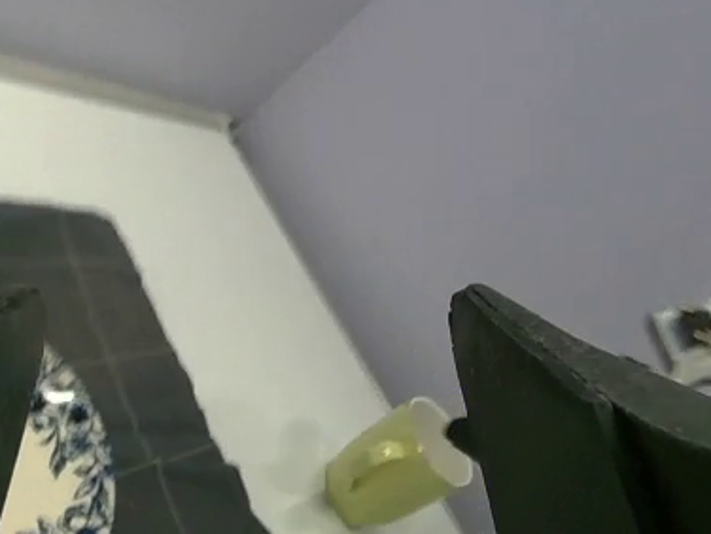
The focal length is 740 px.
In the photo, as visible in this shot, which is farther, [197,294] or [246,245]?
[246,245]

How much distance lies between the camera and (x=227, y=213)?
2.759 feet

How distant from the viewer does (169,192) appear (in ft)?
2.51

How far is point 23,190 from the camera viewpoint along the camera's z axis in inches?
23.23

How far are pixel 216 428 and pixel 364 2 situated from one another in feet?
1.91

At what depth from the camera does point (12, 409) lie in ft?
0.42

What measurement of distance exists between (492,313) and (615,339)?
0.72 m

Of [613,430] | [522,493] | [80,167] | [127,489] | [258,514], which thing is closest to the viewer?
[613,430]

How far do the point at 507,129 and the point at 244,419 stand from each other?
0.45 metres

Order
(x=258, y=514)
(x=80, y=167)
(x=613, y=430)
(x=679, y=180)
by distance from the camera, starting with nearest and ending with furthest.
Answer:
(x=613, y=430), (x=258, y=514), (x=80, y=167), (x=679, y=180)

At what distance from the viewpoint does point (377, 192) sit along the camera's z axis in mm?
930

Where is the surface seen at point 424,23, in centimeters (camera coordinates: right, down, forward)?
(8.4, -29.8, 90.1)

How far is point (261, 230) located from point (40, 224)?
0.34 m

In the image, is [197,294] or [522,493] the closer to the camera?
[522,493]

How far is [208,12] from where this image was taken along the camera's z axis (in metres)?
0.79

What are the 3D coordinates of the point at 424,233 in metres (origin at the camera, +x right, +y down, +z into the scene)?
(0.081, -0.041, 0.899)

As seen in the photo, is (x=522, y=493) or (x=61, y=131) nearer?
(x=522, y=493)

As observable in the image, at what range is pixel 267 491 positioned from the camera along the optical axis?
2.017ft

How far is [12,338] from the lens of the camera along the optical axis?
127 mm

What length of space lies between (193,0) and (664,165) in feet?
1.70

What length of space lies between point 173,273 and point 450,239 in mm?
346

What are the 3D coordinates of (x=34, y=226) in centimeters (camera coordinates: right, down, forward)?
(-25.3, -3.2, 56.1)

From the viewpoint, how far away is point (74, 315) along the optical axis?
0.55m
